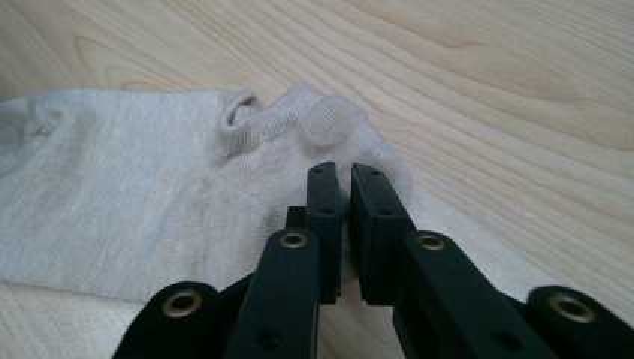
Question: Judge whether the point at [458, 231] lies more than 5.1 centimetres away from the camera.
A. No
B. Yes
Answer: B

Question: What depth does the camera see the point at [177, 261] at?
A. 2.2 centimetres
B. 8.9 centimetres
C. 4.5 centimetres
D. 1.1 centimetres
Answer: B

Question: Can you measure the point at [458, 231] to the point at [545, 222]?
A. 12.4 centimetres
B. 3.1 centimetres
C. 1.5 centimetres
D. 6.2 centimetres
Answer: B

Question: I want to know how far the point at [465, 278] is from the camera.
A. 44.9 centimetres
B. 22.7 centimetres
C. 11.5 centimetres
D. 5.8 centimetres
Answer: D

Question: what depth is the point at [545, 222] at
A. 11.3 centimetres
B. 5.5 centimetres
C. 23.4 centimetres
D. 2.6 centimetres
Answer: A

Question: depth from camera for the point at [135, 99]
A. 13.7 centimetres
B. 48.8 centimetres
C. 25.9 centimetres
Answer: A

